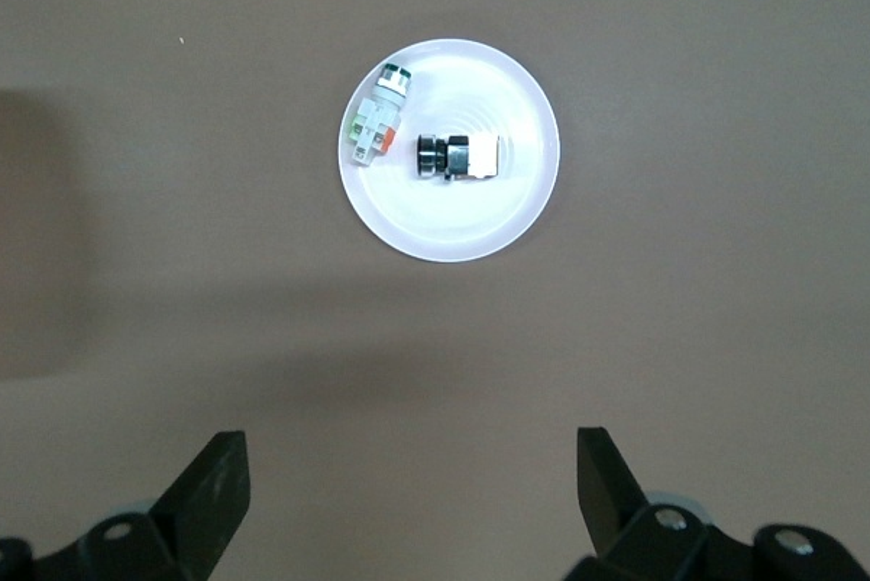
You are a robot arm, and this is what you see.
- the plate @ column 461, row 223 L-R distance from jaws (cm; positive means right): +2.4
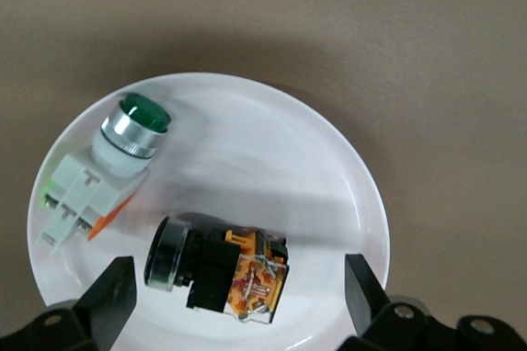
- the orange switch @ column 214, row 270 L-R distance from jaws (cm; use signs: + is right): -1.2
